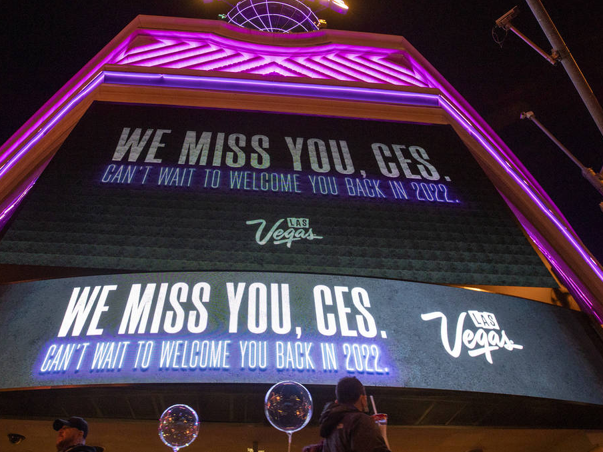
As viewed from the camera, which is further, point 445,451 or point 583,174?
point 583,174

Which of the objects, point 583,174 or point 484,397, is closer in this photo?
point 484,397

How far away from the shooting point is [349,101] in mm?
11057

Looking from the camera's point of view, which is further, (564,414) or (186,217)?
(186,217)

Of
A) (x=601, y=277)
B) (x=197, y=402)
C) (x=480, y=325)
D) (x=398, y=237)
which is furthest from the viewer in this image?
(x=601, y=277)

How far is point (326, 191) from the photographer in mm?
8643

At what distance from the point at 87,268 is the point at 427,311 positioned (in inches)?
198

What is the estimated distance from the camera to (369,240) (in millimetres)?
7780

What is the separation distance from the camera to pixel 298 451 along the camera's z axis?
21.9ft

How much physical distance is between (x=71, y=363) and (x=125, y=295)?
108 centimetres

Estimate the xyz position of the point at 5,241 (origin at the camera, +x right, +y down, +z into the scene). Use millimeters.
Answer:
(-4383, 231, 6504)

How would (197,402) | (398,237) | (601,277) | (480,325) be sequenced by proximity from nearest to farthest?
(197,402) < (480,325) < (398,237) < (601,277)

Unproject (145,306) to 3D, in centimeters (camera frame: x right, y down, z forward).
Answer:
(-205, 105, 577)

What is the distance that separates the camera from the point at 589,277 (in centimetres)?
965

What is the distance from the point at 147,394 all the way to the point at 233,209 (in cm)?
358

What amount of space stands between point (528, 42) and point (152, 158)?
7.02m

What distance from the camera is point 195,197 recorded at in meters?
8.01

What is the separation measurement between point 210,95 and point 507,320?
25.9ft

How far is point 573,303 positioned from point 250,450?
229 inches

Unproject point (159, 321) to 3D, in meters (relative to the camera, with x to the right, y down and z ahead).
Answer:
(-1.81, 1.22, 5.62)

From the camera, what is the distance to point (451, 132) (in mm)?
10976

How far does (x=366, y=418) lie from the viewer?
2.65 meters

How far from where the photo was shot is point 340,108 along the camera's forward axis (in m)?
11.0
